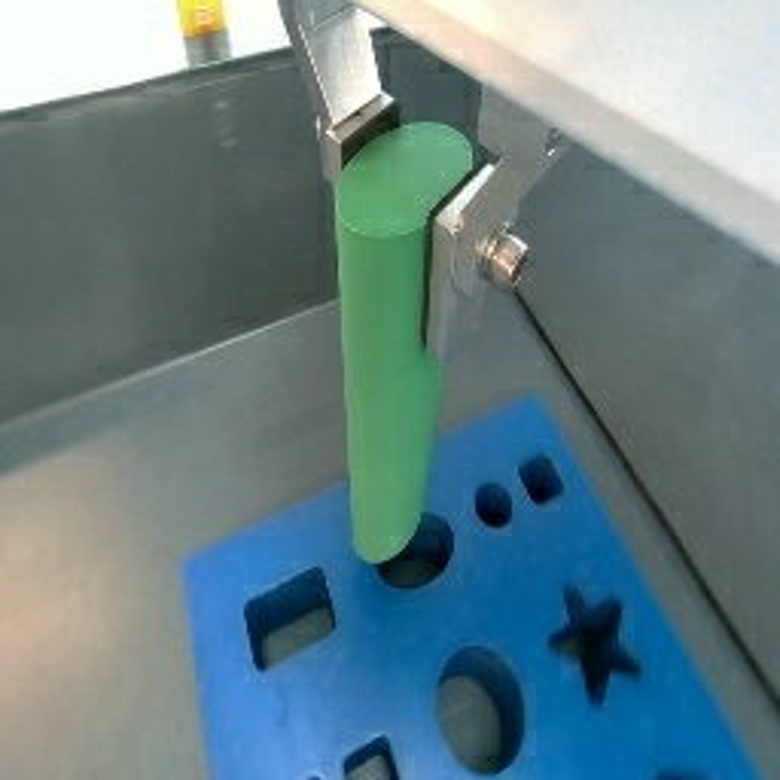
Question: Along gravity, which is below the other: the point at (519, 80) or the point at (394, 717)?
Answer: the point at (394, 717)

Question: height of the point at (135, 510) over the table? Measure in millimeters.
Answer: 0 millimetres

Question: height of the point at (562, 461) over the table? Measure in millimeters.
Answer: 50 millimetres

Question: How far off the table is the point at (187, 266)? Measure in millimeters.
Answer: 55 millimetres

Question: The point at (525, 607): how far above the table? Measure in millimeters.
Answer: 49 millimetres

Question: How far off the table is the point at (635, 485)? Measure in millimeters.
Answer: 0 millimetres

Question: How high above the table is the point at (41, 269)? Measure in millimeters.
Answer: 79 millimetres

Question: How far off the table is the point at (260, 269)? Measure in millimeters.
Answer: 39 millimetres

